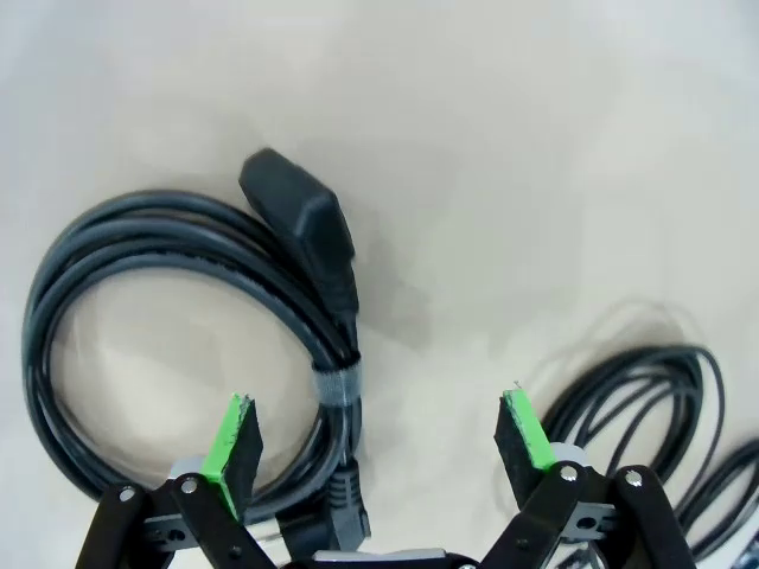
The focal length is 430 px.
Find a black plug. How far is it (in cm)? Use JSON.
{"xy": [293, 202], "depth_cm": 10.9}
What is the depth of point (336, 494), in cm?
15.7
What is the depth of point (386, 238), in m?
0.15
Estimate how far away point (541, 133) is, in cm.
15.1
